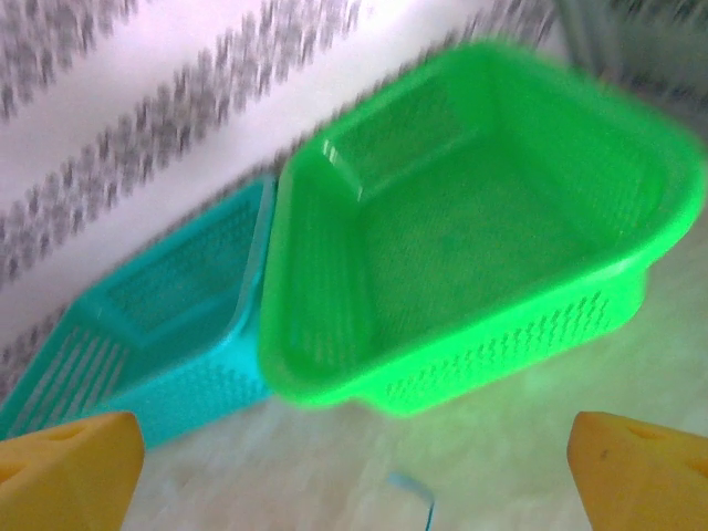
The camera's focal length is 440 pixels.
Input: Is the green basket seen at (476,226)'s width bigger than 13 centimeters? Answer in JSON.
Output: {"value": true}
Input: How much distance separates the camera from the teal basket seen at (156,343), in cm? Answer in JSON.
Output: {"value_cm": 59.4}
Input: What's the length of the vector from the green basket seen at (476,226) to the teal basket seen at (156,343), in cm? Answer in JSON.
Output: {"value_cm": 45.2}
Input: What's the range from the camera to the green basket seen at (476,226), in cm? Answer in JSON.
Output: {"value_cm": 39.7}
